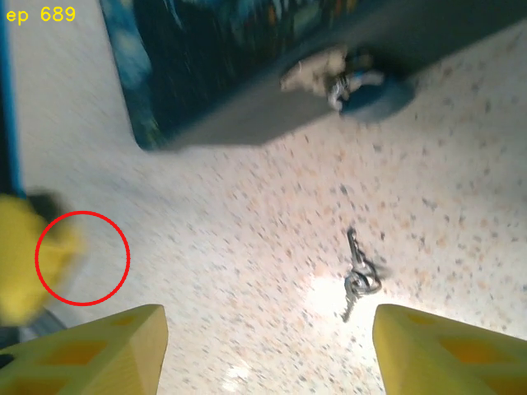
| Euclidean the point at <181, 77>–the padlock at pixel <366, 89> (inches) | 2.7 |
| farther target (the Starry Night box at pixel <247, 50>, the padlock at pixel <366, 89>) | padlock |
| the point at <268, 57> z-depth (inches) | 3.7 |
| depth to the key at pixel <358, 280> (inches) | 6.5 |
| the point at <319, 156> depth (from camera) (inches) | 6.7 |
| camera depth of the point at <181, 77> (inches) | 4.7 |
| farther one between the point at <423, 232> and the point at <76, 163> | point at <76, 163> |
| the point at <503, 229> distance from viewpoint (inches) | 4.9 |
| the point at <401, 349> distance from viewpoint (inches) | 3.0 |
